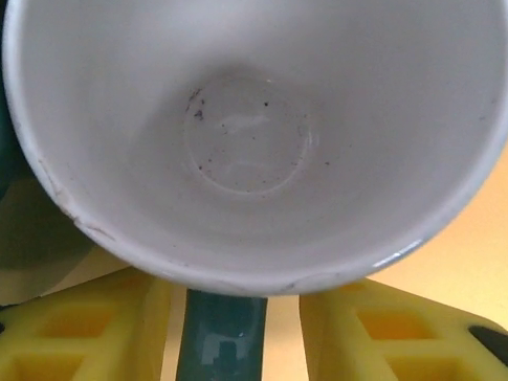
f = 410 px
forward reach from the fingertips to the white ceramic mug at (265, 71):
6.4 cm
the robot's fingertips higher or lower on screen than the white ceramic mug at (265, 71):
lower
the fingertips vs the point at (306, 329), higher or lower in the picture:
higher
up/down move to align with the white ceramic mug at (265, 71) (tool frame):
up 3.0 cm
